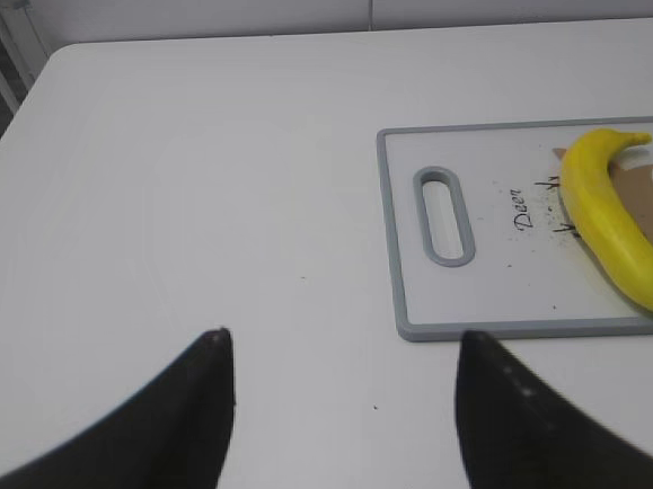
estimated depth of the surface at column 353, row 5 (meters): 0.64
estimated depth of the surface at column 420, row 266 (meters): 0.43
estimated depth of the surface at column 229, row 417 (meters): 0.12
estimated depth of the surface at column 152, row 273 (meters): 0.45
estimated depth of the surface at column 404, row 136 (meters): 0.53
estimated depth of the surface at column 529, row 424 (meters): 0.08
